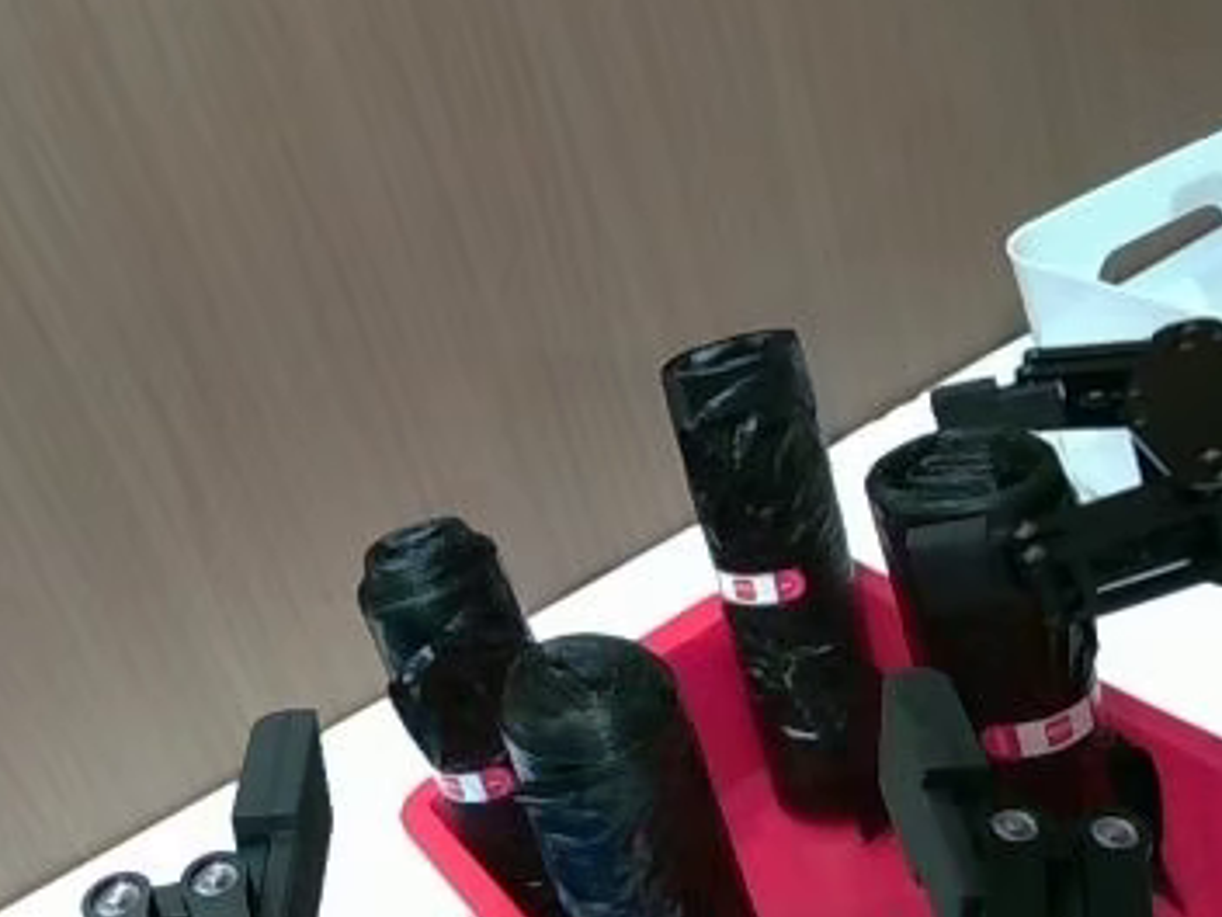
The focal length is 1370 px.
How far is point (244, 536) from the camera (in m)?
0.569
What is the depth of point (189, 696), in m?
0.571
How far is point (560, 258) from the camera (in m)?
0.614
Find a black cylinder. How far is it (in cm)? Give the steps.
Pixel: (616, 790)
Opposite edges: (548, 867), (715, 809)
Size in pixels = √((715 − 548)² + (867 − 809)²) = 177 px
True size ≈ 4.0 cm
Depth = focal length × true size ÷ size in pixels = 1370 × 4.0 ÷ 177 = 31.0 cm
